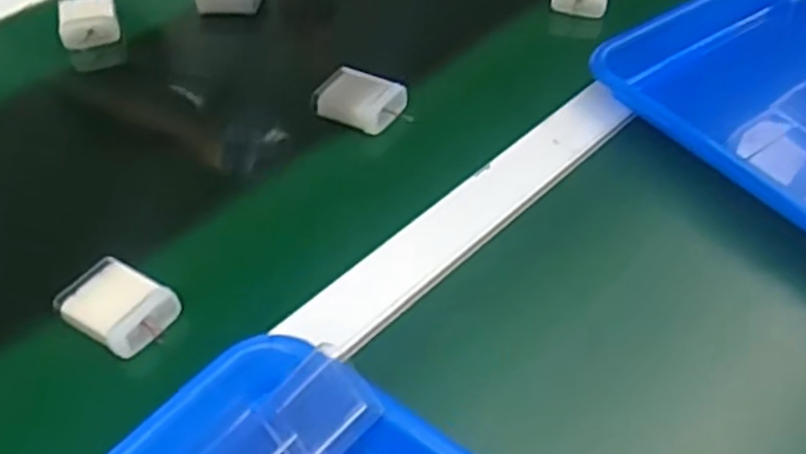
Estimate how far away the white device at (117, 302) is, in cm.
41.7
